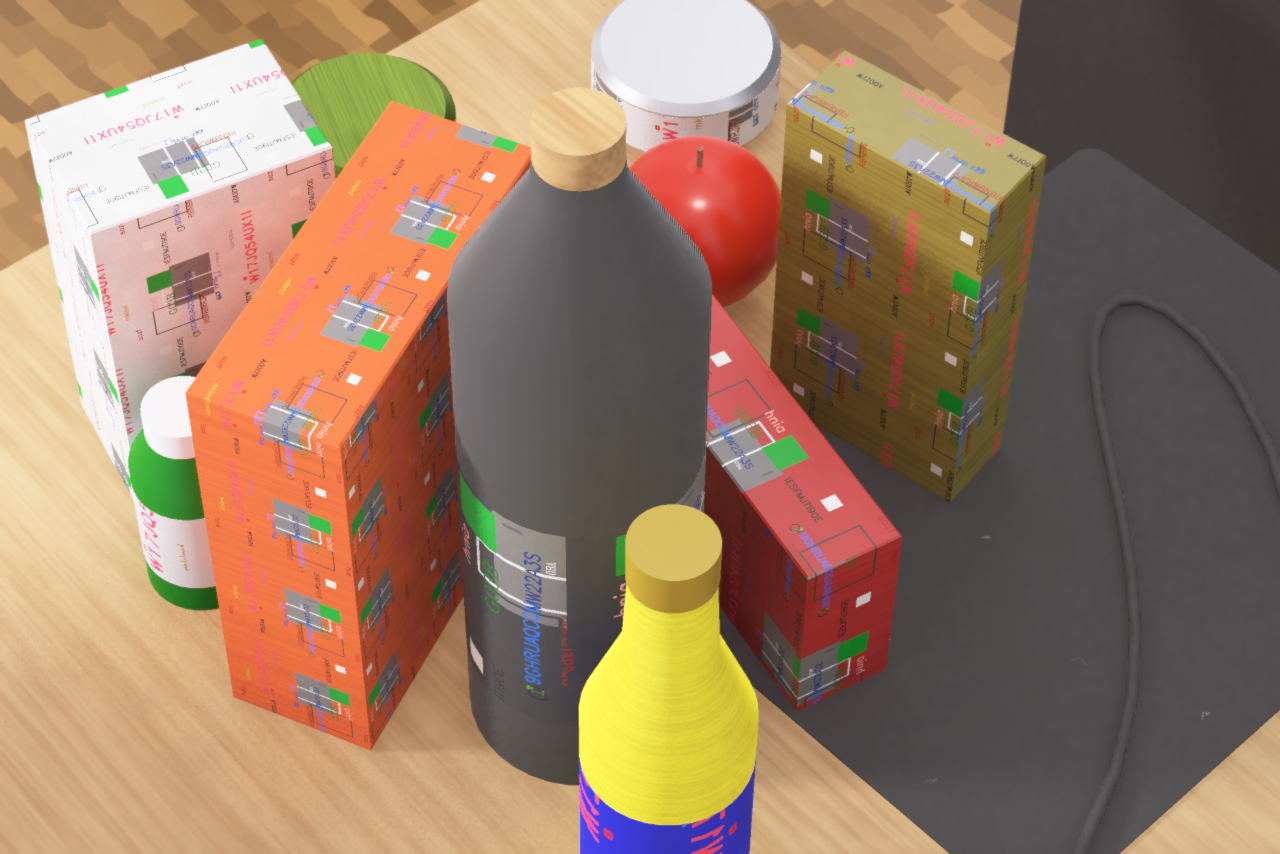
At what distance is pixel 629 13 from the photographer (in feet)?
4.628

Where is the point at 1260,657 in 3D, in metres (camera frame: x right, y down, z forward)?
(0.243, 0.090, 1.230)

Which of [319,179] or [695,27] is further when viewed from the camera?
[695,27]

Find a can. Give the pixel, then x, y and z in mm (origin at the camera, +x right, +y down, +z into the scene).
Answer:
(688, 69), at (21, -158, 1388)

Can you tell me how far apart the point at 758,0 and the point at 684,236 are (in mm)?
1667

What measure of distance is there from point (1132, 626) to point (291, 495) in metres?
0.350

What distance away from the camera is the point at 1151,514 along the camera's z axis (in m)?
1.275

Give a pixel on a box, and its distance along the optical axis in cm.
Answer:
(171,219), 115.6 cm

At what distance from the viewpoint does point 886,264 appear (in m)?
1.203

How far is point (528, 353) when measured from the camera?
1.009m

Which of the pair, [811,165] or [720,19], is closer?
[811,165]

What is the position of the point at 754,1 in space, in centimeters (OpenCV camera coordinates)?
(9.8, -36.3, 267.1)

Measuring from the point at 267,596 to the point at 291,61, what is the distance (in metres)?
1.525

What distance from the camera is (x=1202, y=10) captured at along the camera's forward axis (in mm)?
1710

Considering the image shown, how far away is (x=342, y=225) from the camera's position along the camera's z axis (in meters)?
1.122

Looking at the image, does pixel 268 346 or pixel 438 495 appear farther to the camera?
pixel 438 495

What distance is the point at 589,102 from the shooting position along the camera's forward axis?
983 mm

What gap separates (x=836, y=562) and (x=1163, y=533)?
0.184 metres

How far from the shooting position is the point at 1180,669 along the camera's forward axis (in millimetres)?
1226
